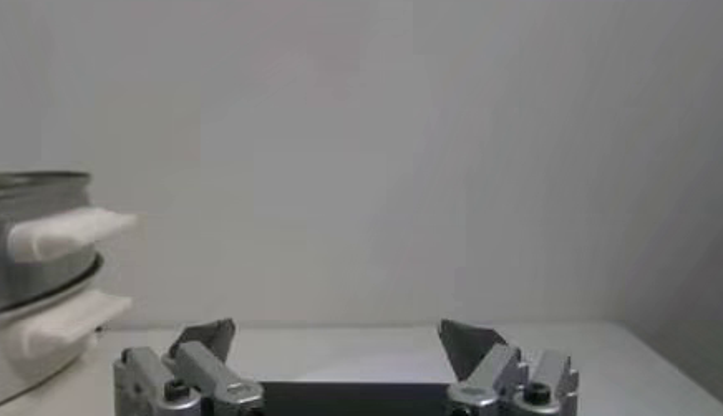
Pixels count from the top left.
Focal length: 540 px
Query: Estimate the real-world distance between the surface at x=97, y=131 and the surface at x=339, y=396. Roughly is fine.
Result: 0.61m
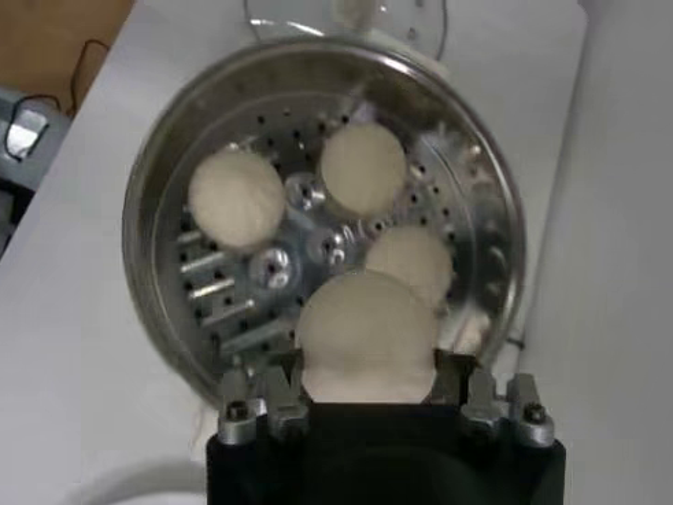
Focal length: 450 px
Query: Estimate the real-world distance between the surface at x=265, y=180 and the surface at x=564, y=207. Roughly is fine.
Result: 0.44m
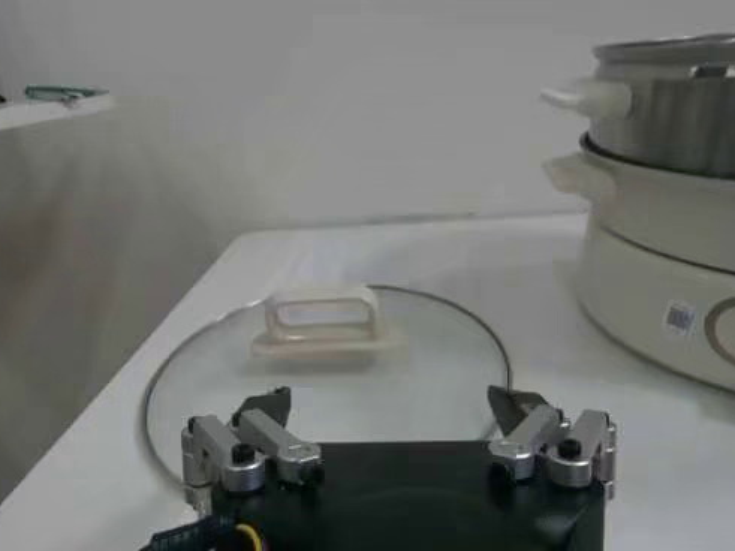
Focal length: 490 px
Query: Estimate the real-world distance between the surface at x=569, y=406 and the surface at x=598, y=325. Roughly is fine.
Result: 0.11m
